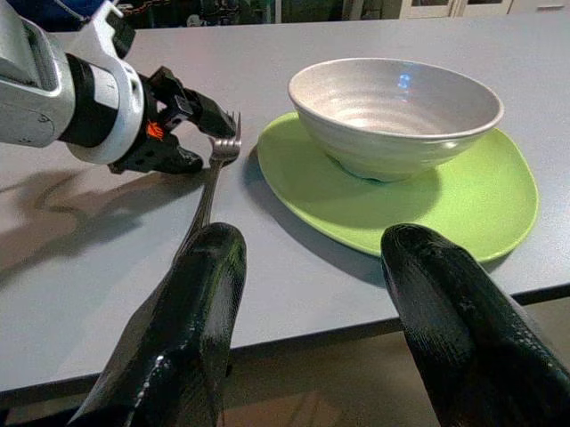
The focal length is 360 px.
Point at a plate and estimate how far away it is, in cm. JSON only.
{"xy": [477, 199], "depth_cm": 26.5}
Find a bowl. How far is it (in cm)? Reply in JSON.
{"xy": [393, 119], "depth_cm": 32.6}
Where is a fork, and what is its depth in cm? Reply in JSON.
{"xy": [224, 149], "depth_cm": 31.6}
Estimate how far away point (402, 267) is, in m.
0.09
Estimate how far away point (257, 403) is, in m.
0.83
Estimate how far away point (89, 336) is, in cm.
18.9
